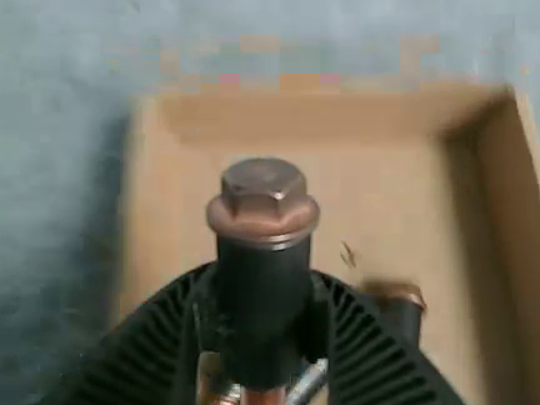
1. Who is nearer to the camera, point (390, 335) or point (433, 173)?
point (390, 335)
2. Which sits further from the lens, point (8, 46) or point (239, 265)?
point (8, 46)
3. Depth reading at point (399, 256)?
24.8 centimeters
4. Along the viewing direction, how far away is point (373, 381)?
9.2 centimeters
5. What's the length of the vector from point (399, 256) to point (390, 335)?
15.1 centimeters
